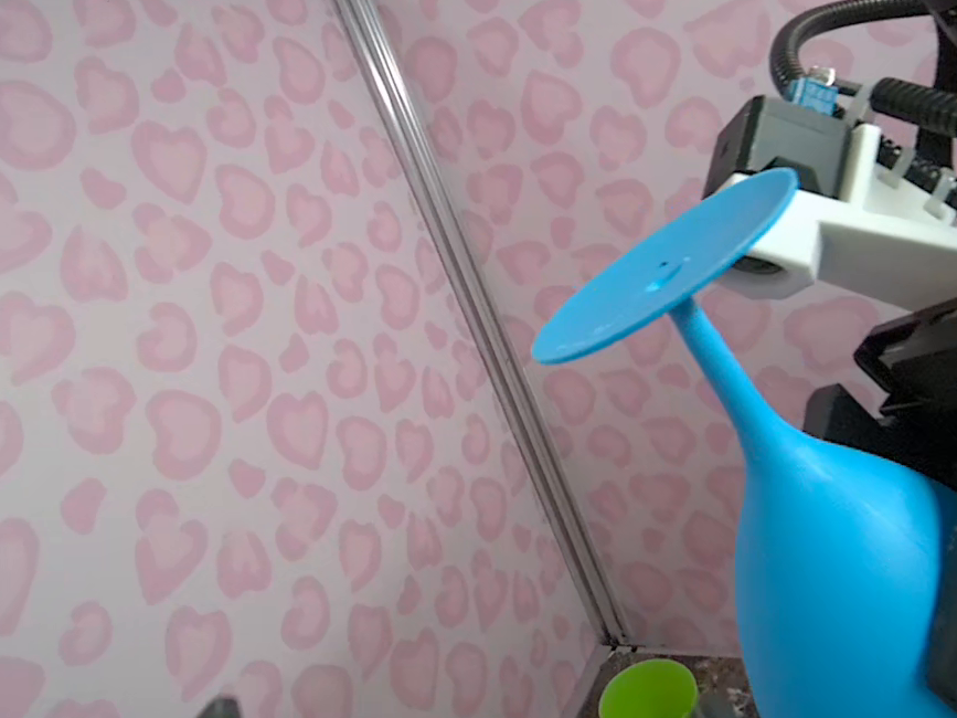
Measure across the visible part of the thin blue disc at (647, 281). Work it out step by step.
True size: about 7.5 cm
Opposite edges: (537, 358), (796, 179)
Apparent size = sqrt((796 - 537)^2 + (358 - 179)^2) = 315 px
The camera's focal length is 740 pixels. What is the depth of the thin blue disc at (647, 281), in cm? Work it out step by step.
Distance = focal length * true size / apparent size = 740 * 7.5 / 315 = 17.6 cm
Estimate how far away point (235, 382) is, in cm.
68.3
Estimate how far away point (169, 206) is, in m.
0.673
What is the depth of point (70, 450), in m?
0.564
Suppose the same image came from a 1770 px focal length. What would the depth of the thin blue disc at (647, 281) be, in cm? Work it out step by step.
Distance = focal length * true size / apparent size = 1770 * 7.5 / 315 = 42.1 cm
